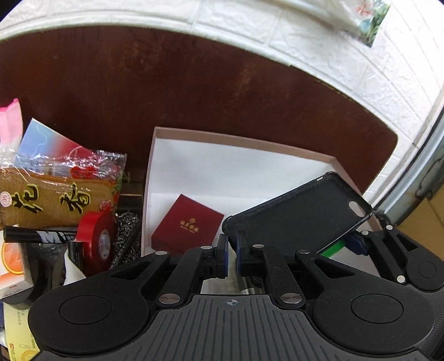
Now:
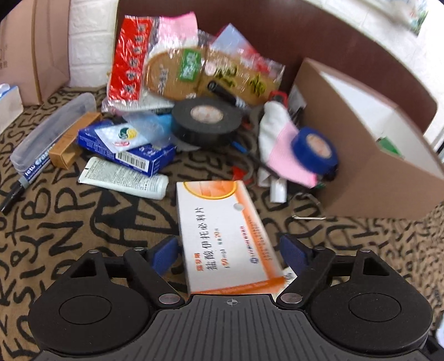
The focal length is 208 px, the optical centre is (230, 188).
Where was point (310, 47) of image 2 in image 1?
[167, 104]
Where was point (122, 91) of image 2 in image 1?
out of view
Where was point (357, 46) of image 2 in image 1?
[255, 82]
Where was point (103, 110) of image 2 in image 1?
out of view
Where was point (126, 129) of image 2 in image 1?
out of view
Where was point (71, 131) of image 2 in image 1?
out of view
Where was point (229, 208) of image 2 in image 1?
out of view
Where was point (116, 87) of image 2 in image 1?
out of view
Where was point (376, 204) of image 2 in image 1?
out of view
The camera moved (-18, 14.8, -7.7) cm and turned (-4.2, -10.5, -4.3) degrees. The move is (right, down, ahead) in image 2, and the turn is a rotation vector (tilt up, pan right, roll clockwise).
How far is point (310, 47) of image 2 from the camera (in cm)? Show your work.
In image 1: (167, 104)
Lens distortion: too large to triangulate
Estimated depth ~ 31.0 cm
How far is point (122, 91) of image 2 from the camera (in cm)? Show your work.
In image 1: out of view, so can't triangulate
Estimated depth ~ 18.8 cm
